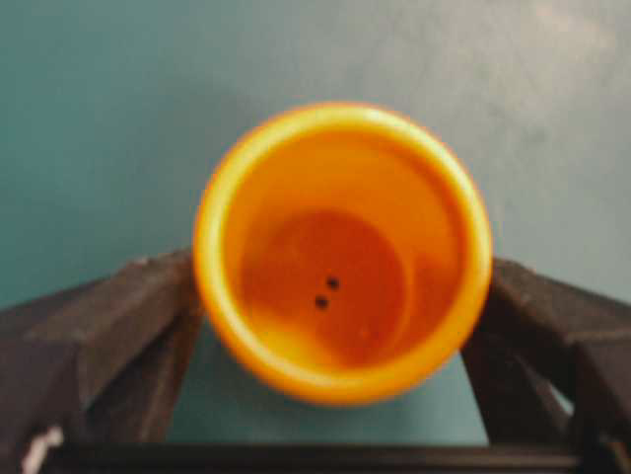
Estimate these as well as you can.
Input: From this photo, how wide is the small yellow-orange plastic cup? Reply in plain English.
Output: 5.8 centimetres
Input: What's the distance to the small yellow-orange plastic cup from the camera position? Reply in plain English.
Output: I'd estimate 18.0 centimetres.
